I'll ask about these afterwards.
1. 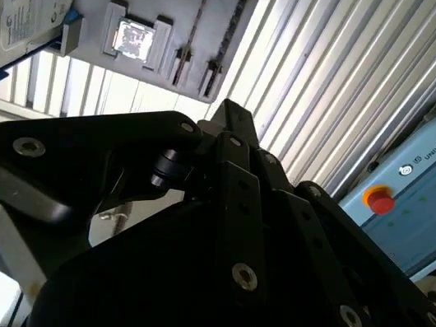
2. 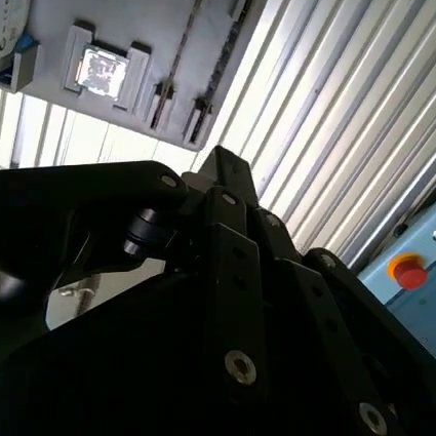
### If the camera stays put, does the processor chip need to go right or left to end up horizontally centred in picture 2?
Right.

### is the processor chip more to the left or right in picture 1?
Left.

